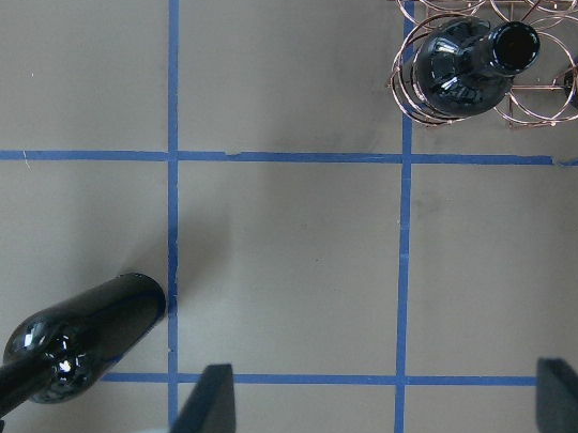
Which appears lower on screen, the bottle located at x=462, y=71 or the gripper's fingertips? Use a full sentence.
The gripper's fingertips are lower in the 2D image.

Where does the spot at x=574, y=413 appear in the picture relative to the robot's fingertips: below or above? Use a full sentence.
In the picture, the spot at x=574, y=413 is below the robot's fingertips.

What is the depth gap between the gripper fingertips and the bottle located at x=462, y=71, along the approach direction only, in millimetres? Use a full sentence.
The forward offset of the bottle located at x=462, y=71 from the gripper's fingertips along the gripper's pointing direction is 187 mm.

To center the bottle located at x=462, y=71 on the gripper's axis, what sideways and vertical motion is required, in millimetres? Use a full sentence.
Aligning the claw with the bottle located at x=462, y=71 in the tool frame takes 66 mm to the right and 117 mm up.

